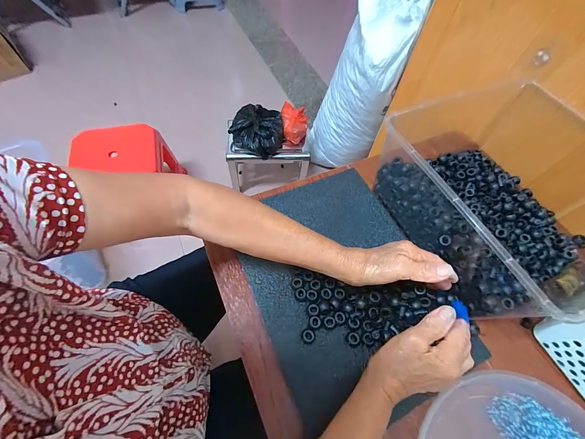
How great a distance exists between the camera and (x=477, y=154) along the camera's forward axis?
1.710ft

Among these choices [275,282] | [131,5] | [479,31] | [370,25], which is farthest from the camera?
[131,5]

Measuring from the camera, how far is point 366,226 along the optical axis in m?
0.438

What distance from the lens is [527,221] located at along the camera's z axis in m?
0.441

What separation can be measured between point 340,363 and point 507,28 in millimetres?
621

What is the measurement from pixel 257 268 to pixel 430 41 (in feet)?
2.037

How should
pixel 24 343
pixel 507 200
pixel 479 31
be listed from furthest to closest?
pixel 479 31 → pixel 507 200 → pixel 24 343

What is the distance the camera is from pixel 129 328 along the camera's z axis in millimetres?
287

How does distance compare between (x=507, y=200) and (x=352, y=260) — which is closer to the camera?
(x=352, y=260)

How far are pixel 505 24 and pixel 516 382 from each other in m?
0.571

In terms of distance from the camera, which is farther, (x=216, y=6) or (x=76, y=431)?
(x=216, y=6)

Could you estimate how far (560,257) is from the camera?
409 mm

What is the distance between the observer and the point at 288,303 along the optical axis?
365 millimetres

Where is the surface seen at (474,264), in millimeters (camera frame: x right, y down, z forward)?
(230, 56, 342)

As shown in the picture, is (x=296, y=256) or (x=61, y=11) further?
(x=61, y=11)

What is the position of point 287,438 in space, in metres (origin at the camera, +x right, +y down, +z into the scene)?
(-0.006, 0.243, 0.301)

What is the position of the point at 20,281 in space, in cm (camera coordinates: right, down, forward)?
(-18.5, 4.2, 18.4)

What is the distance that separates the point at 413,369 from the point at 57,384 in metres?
0.310

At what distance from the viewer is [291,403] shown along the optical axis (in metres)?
0.320

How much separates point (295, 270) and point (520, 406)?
0.313 meters

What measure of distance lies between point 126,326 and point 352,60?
2.587 ft

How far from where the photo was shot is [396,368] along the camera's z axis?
0.270 m

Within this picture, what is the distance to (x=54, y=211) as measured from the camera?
0.202 metres
